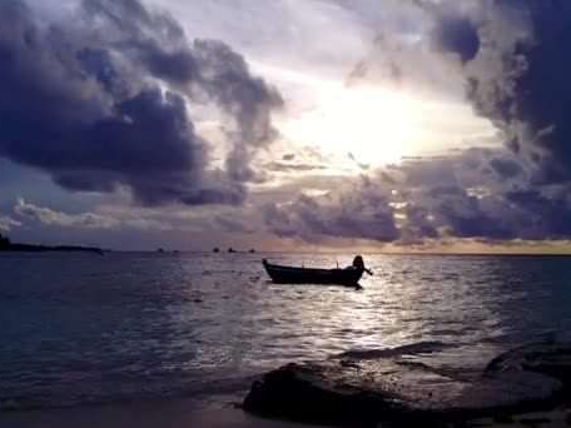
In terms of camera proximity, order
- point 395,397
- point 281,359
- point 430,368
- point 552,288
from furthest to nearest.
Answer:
point 552,288, point 281,359, point 430,368, point 395,397

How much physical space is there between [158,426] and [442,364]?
32.0 feet

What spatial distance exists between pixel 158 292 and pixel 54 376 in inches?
1738

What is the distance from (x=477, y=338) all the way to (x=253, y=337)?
9577mm

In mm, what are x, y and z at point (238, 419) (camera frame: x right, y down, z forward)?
(-870, 3816, 12127)

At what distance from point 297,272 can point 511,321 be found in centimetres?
4262

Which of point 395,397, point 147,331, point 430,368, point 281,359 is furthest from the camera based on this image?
point 147,331

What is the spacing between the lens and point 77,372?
19105mm

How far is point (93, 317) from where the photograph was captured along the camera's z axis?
37281 millimetres

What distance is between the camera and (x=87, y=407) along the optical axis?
1402cm

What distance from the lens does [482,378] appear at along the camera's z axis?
14337 mm

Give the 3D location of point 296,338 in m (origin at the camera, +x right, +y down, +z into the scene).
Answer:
(0.43, 5.05, 26.52)

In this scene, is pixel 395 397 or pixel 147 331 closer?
pixel 395 397

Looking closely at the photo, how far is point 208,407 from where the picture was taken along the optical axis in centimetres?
1370

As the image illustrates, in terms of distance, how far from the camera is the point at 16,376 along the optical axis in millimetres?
18550

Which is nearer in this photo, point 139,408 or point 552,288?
point 139,408

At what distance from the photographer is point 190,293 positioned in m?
60.8

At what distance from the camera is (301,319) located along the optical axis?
115 ft

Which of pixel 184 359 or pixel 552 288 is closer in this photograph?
pixel 184 359

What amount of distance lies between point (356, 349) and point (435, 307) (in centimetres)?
2269

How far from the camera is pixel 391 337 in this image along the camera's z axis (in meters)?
28.0

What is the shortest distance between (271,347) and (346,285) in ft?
172

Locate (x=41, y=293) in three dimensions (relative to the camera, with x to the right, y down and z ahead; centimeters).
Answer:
(-2202, 720, 5912)
